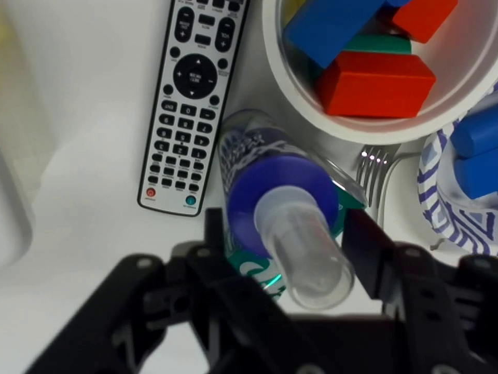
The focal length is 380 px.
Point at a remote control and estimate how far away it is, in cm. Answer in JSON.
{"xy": [204, 24], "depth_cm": 25.2}
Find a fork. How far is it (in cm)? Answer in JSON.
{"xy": [377, 155], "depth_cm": 30.8}
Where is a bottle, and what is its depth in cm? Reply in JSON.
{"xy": [280, 195], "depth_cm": 16.1}
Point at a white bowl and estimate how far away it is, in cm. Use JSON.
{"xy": [467, 53], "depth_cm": 25.3}
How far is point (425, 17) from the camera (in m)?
0.245
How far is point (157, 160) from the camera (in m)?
0.283
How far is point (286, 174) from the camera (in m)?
0.168
